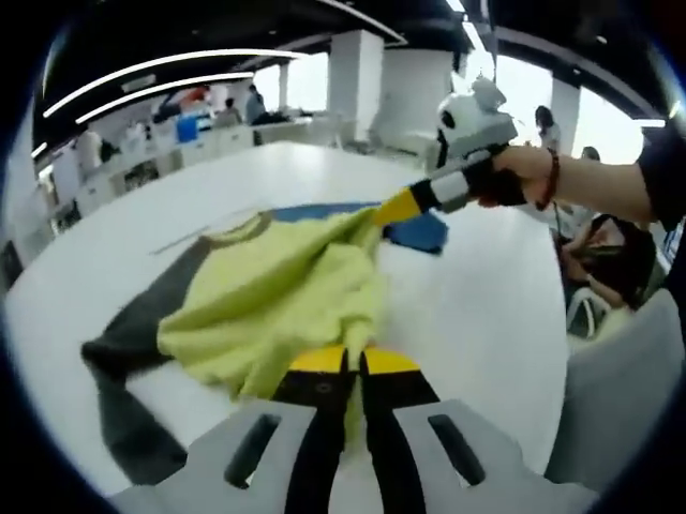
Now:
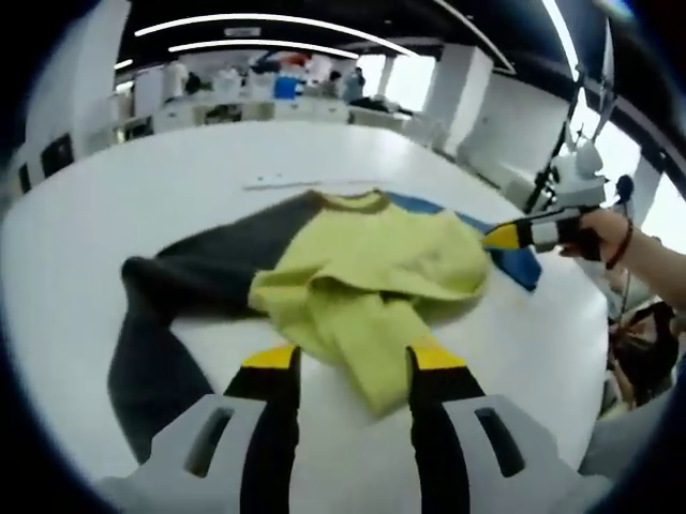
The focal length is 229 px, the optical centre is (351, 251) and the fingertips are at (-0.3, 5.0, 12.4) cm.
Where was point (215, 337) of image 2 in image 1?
[154, 386]
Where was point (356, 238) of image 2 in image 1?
[241, 266]
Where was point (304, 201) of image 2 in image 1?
[194, 250]
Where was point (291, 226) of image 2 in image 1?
[186, 276]
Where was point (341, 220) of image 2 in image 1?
[227, 254]
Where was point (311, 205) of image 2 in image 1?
[200, 251]
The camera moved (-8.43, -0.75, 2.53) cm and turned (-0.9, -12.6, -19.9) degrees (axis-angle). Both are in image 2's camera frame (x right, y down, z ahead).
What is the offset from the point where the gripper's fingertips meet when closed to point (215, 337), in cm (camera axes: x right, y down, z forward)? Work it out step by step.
Same point in image 1: (154, 386)
Lens distortion: too large to triangulate
Estimated depth ≈ 13.7 cm
Right of the camera ≈ -10.0 cm
Down from the camera ≈ 6.3 cm
Offset = (right, down, depth) - fingertips = (-10.0, 6.3, 13.7) - (-0.3, 5.0, 12.4) = (-9.7, 1.3, 1.3) cm
Between the fingers? no
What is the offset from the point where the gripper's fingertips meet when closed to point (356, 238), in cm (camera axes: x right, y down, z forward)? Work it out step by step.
Same point in image 1: (241, 266)
Lens distortion: too large to triangulate
Estimated depth ≈ 25.4 cm
Right of the camera = (x - centre x) * depth / focal length = (356 - 351) * 25.4 / 229 = 0.6 cm
Down from the camera = (y - centre y) * depth / focal length = (238 - 251) * 25.4 / 229 = -1.4 cm
Offset = (right, down, depth) - fingertips = (0.6, -1.4, 25.4) - (-0.3, 5.0, 12.4) = (0.9, -6.4, 13.0) cm
Between the fingers? no
